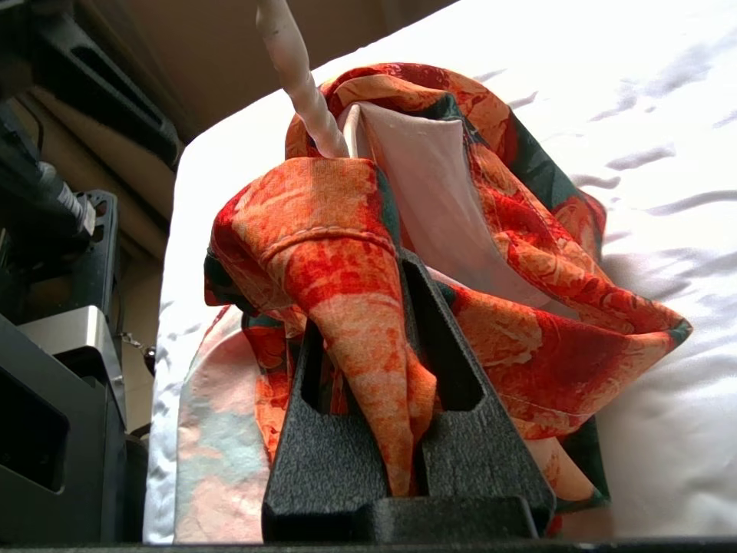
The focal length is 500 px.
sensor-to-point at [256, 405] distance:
41.6 cm
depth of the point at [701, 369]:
31.9 cm
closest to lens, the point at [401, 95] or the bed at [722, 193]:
the point at [401, 95]
